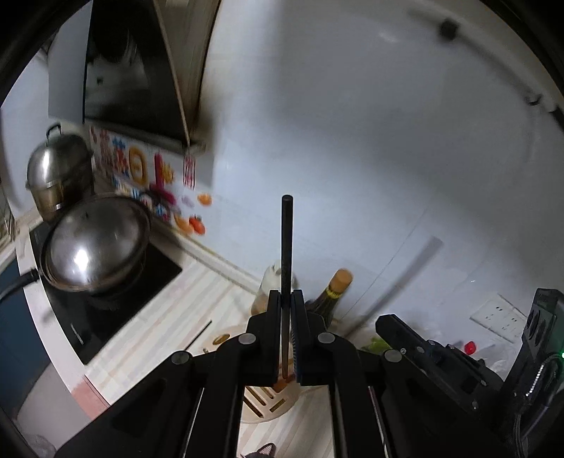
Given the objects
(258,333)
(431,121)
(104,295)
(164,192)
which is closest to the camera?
(258,333)

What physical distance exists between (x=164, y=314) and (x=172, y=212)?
11.68 inches

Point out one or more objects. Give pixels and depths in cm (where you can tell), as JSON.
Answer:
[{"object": "dark chopstick", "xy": [286, 253]}, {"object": "striped counter", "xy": [165, 317], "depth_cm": 45.3}, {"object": "range hood", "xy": [134, 70]}]

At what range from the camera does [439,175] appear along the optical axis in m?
0.250

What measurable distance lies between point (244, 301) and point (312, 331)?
493 millimetres

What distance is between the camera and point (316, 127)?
0.976 feet

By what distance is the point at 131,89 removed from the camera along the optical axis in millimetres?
279

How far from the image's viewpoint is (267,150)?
0.354m

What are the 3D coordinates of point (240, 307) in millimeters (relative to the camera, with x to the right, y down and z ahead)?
(-112, 177, 533)

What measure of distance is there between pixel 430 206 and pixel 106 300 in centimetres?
71.3

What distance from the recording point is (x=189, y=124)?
358 millimetres

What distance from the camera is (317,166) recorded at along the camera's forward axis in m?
0.333

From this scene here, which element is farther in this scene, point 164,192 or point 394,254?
point 164,192

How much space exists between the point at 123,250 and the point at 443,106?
25.74 inches

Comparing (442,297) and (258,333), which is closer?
(258,333)

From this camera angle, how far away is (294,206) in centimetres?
39.4

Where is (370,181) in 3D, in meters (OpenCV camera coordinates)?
(0.133, -0.089, 0.309)

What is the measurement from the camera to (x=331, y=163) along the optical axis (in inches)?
12.64
